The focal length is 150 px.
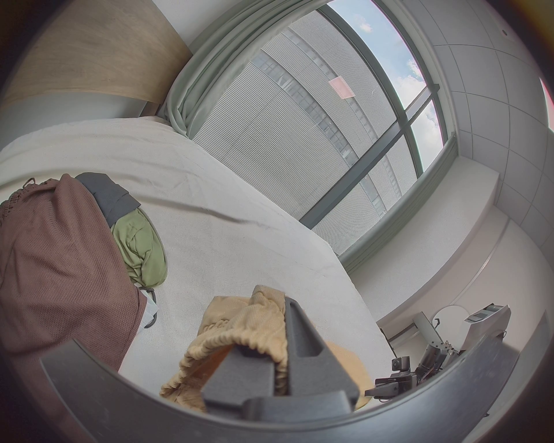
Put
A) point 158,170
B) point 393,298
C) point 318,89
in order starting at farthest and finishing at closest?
1. point 393,298
2. point 318,89
3. point 158,170

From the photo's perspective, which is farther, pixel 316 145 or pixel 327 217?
pixel 327 217

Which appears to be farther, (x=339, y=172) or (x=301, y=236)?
(x=339, y=172)

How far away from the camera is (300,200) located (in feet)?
4.797

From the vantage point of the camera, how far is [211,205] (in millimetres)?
506

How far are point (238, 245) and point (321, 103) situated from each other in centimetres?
126.9

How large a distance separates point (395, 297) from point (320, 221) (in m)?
1.337

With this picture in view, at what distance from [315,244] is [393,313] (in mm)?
1529

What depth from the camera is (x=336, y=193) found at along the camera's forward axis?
139.5cm

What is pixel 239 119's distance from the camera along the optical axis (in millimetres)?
954

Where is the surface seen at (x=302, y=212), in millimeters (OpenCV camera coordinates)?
(282, -99, 1545)

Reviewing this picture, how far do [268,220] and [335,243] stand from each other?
1181mm

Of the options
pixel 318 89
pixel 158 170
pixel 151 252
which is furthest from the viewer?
pixel 318 89

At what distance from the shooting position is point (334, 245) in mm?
1710

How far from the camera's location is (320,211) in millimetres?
1449

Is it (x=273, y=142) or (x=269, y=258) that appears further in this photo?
(x=273, y=142)

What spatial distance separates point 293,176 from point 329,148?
0.423 meters

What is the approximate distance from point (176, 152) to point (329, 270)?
1.129m

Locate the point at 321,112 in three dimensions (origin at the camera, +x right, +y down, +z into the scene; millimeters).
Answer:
(374, -904, 1037)

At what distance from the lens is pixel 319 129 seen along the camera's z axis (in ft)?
3.670

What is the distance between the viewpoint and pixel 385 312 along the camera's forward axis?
1357 mm

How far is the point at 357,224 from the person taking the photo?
1627mm

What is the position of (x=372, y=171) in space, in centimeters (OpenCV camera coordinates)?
(99.3, -51.4, 131.6)
